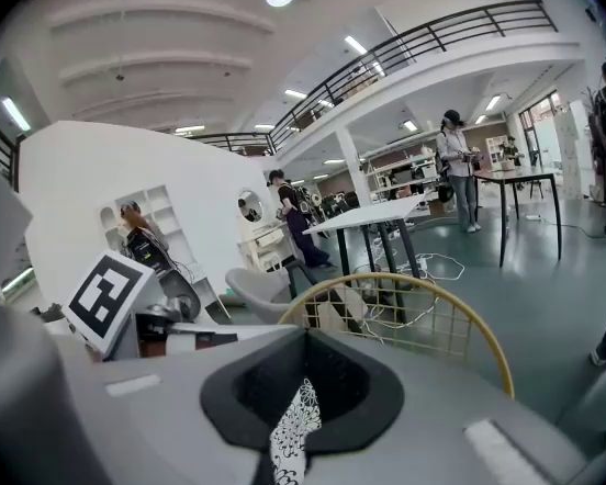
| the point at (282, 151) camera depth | 4.4 m |
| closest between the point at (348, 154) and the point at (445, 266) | The point at (445, 266) |
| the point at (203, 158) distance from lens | 2.2 m |
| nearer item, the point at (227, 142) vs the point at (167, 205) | The point at (167, 205) |
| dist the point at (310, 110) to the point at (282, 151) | 1.3 m |
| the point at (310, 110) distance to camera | 3.7 m |
